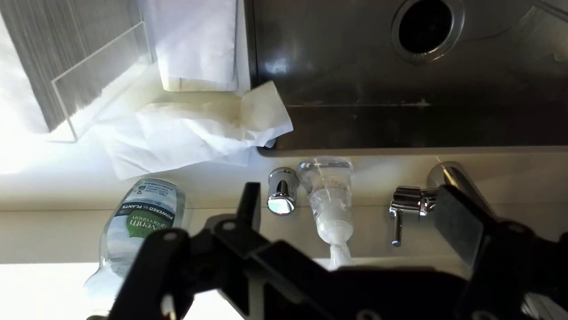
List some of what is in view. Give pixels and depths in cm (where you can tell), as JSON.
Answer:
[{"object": "clear pump soap dispenser", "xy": [331, 202]}, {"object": "chrome cap", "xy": [281, 186], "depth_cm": 45.6}, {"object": "Seventh Generation bottle", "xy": [151, 214], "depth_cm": 43.2}, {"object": "crumpled paper towel", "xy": [191, 137], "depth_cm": 39.8}, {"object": "clear holder", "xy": [104, 64]}]

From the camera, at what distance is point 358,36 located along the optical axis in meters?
0.54

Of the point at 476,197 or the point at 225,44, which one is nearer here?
the point at 225,44

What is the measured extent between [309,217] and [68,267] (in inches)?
13.59

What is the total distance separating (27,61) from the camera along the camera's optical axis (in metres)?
0.21

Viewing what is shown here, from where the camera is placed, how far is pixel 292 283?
82 millimetres

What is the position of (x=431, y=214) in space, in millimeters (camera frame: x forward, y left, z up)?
(428, -191, -70)

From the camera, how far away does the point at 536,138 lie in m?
0.52

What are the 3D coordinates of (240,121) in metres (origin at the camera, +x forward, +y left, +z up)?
(0.400, 0.056, 0.049)

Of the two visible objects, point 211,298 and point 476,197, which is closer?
point 476,197

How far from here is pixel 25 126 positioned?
0.763 feet

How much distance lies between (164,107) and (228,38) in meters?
0.11

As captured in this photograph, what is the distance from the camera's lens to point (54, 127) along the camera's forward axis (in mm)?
238

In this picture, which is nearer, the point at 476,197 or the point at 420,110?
the point at 476,197

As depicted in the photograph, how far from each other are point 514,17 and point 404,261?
0.44 m

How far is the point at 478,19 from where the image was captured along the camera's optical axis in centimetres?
53.4

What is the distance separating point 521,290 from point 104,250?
415 mm

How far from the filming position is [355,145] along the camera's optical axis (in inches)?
19.70
